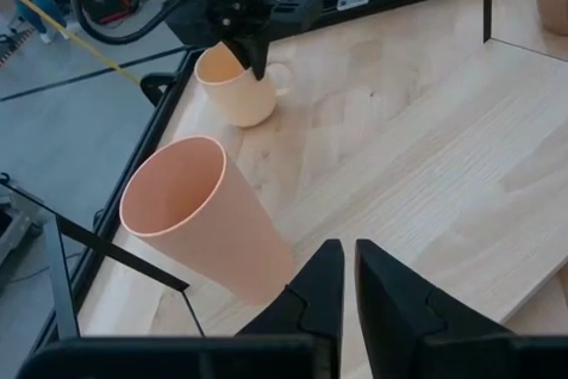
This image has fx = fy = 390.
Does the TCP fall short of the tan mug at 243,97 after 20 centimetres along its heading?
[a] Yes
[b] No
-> a
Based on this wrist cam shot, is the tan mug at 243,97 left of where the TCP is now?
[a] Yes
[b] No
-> a
